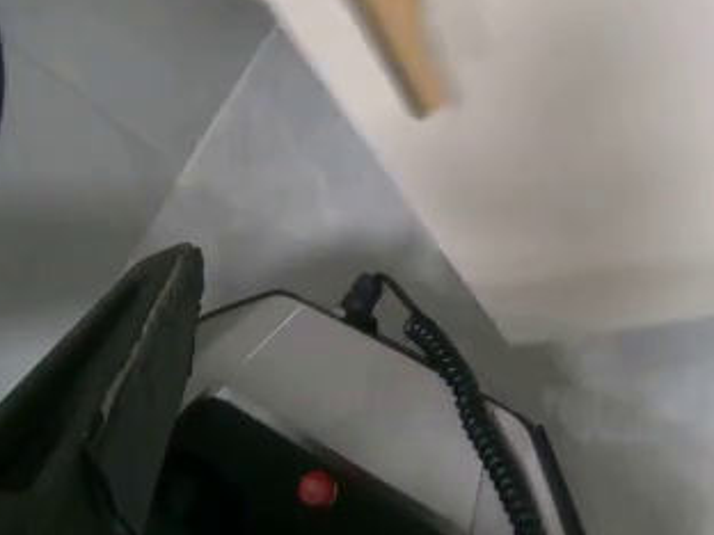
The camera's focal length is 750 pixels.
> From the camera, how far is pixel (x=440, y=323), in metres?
0.822
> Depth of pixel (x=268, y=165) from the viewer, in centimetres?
96.0
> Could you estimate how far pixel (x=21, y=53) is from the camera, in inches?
30.7
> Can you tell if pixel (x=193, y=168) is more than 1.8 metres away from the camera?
nope
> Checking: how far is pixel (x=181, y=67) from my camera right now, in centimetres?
93.4
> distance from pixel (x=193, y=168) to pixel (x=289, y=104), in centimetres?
15.1
